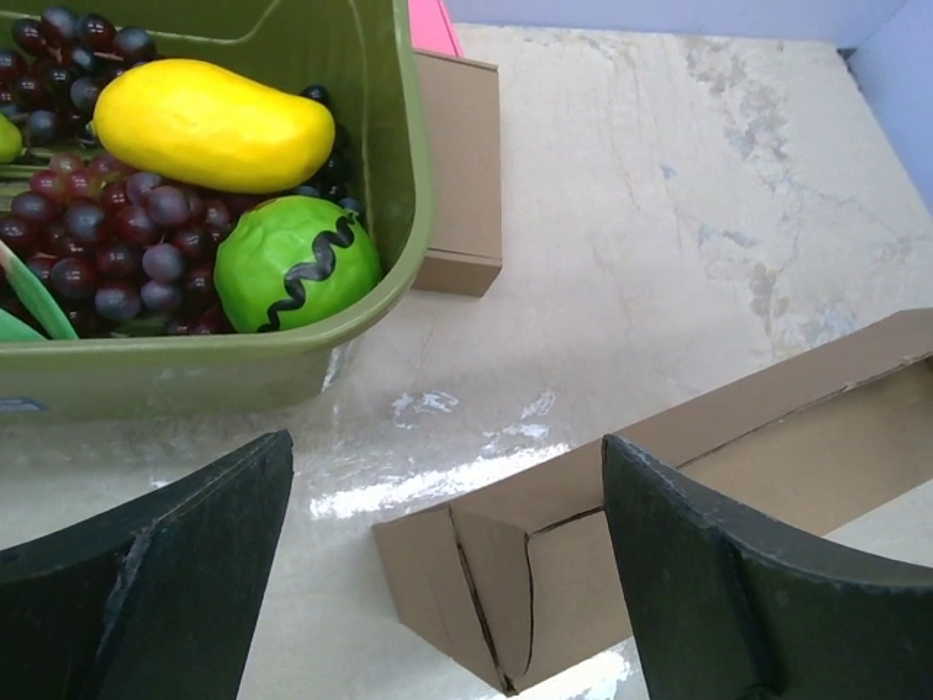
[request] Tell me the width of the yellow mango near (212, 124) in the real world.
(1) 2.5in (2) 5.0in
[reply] 1
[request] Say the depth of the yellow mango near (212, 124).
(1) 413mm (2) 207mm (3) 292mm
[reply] 3
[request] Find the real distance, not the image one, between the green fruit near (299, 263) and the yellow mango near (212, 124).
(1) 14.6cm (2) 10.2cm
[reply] 2
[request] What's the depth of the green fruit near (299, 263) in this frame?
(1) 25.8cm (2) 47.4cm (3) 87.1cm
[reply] 1
